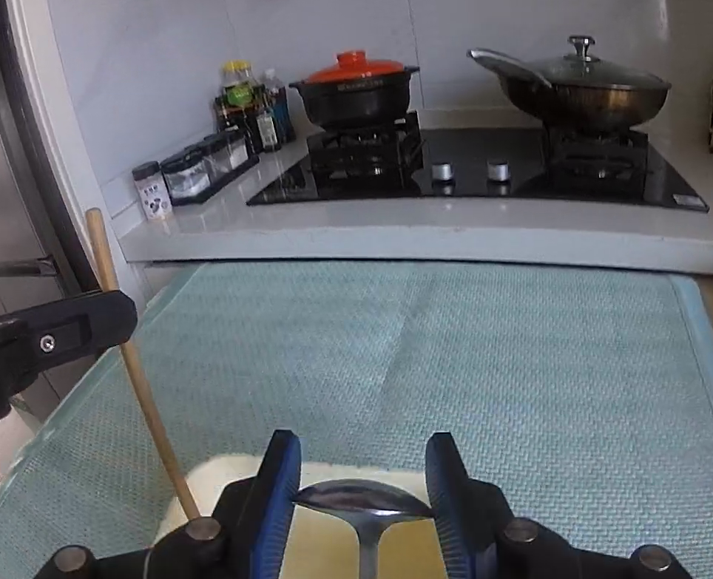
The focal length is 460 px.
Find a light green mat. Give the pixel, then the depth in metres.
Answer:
(553,387), 0.396 metres

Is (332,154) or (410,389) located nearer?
(410,389)

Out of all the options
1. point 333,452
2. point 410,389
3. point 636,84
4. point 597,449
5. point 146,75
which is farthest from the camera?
point 146,75

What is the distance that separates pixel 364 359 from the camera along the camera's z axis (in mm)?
478

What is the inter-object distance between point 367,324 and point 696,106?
964 millimetres

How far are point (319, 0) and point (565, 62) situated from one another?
2.089ft

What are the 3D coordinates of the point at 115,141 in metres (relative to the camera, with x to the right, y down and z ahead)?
(-0.459, -0.290, 0.753)

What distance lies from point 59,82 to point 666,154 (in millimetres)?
1141

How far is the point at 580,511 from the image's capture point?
28.3 cm

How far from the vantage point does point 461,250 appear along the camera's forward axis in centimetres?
58.3

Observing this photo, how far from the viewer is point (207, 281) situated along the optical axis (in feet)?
2.243

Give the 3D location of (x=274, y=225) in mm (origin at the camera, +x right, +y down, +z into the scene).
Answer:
(-123, -98, 675)

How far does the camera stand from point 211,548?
0.069m

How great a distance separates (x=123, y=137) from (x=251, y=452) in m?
0.686

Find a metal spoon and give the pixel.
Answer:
[369,549]

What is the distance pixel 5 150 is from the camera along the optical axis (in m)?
0.673

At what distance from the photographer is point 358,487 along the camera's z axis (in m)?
0.112

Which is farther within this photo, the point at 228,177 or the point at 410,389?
the point at 228,177

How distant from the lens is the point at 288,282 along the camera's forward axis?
2.066 ft
